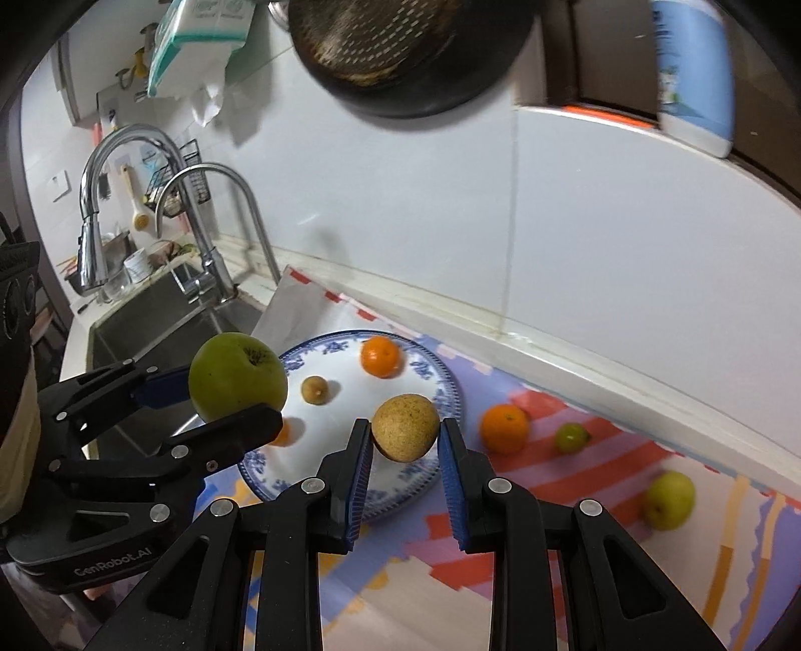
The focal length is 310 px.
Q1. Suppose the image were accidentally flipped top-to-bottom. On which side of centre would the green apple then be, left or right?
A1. left

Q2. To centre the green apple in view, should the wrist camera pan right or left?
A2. left

